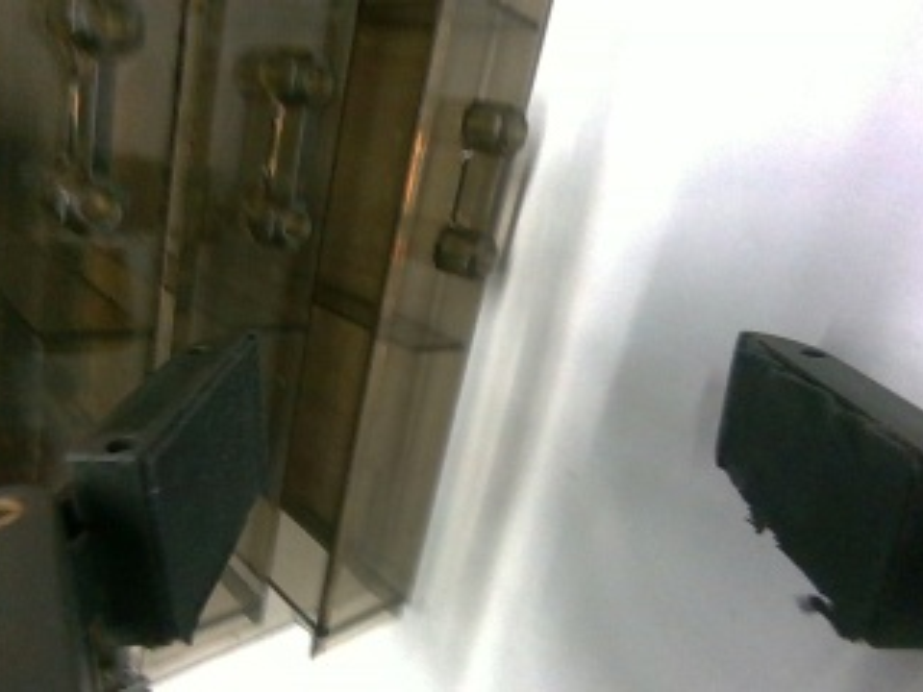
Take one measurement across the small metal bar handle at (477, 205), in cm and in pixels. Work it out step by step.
Physical size ≈ 3.5 cm
Edge pixels: (463, 274), (499, 104)
Size in the image = √((499 - 463)² + (274 - 104)²) = 174 px
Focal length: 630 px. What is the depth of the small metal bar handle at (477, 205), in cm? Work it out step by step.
Depth = focal length × physical size / size in the image = 630 × 3.5 / 174 = 12.7 cm
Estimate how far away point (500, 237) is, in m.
0.15
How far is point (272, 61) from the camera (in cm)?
10.9
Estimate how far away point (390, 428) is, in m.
0.15
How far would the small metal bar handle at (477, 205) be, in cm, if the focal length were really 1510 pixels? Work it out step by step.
Depth = focal length × physical size / size in the image = 1510 × 3.5 / 174 = 30.4 cm
